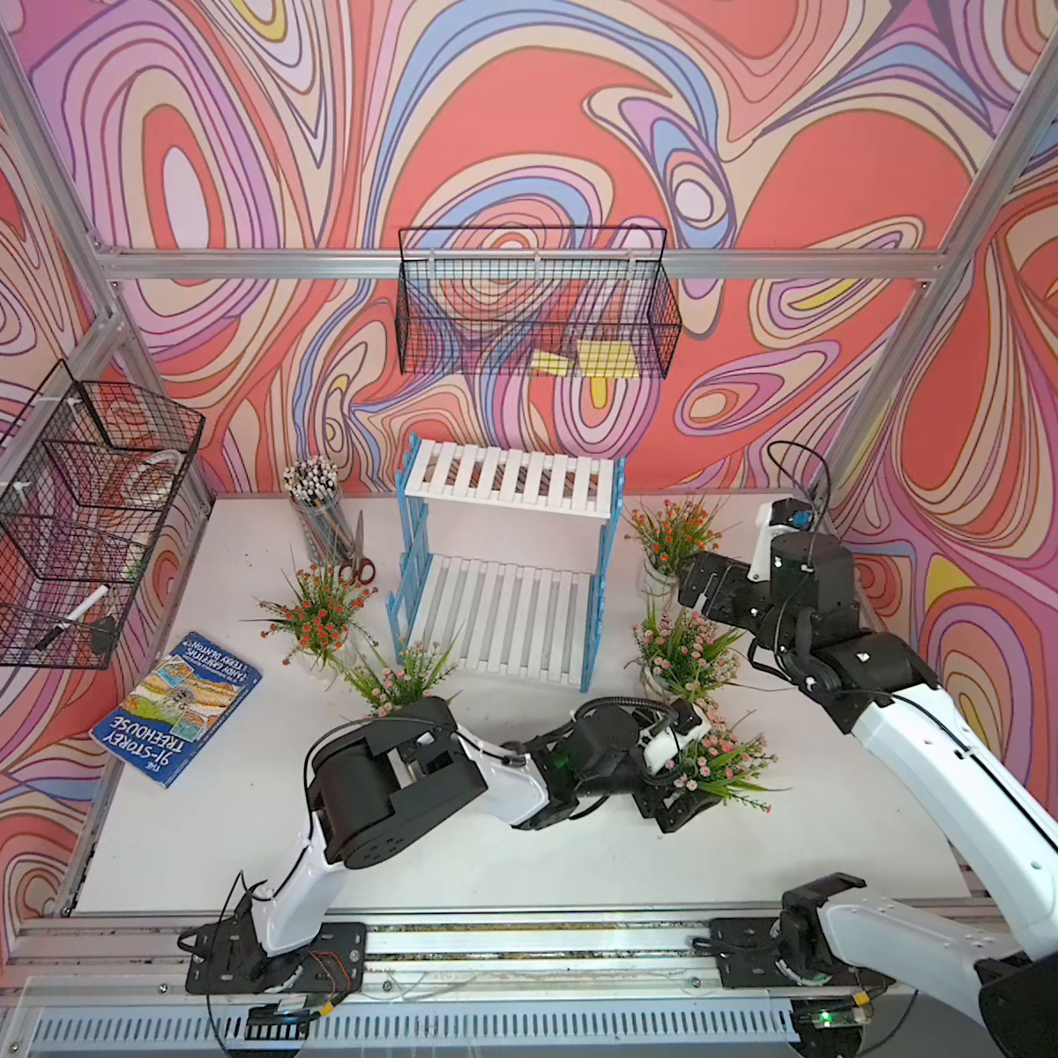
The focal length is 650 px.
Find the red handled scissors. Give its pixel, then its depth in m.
(361, 569), 1.111 m
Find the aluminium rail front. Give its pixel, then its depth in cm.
(649, 982), 73.9 cm
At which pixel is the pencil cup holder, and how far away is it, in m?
(310, 482), 0.986 m
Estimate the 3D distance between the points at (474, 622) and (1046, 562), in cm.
73.7
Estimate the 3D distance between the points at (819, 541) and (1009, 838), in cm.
25.9
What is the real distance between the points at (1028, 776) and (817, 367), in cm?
66.1
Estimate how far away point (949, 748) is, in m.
0.479
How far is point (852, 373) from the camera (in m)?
1.083
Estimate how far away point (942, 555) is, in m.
0.944
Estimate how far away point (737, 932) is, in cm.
76.1
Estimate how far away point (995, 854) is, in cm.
43.7
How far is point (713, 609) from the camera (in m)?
0.695
